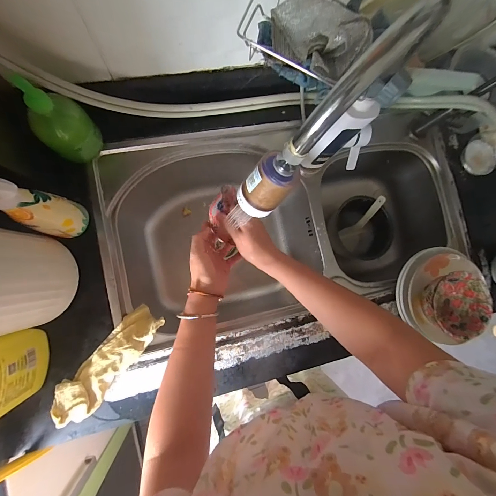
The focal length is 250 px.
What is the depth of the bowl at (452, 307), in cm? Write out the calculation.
Edge pixels: (458, 271), (458, 343)
Physical span ≈ 13.8 cm
Span in pixels = 343 − 271 = 72 px
Depth = focal length × physical span / span in pixels = 250 × 13.8 / 72 = 47.9 cm
